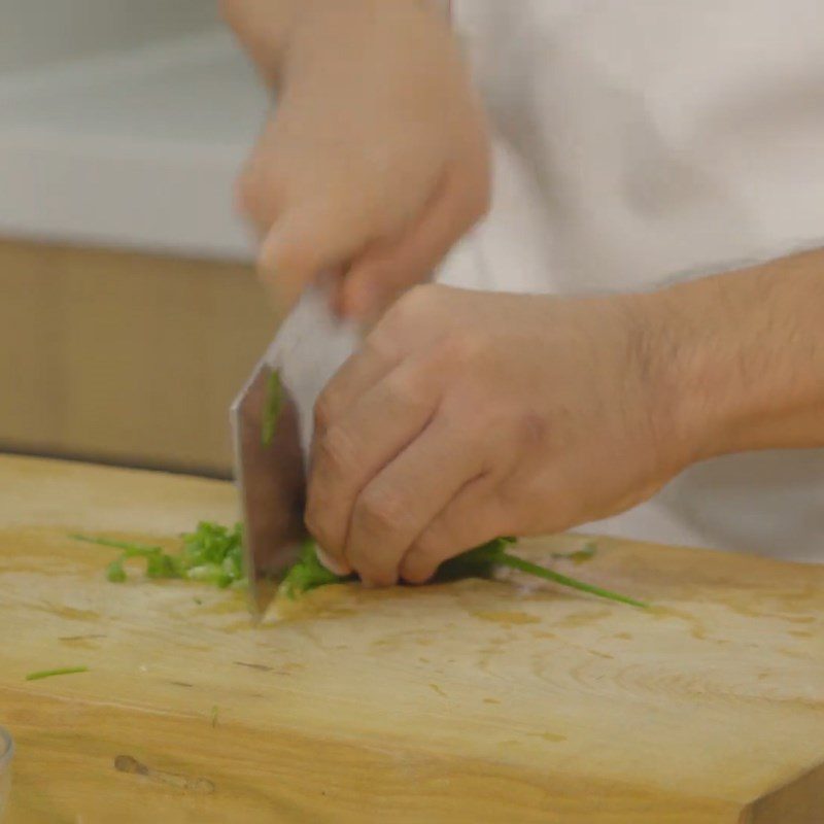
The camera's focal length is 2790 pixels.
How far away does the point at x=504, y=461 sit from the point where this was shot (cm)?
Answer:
It's about 84.2 centimetres away.
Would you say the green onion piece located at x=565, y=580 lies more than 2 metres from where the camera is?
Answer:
No.
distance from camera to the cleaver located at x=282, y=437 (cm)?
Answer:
I'd estimate 86.2 centimetres.
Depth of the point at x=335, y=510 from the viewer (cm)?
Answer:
85.4 centimetres from the camera.
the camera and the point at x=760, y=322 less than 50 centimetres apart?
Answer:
No.
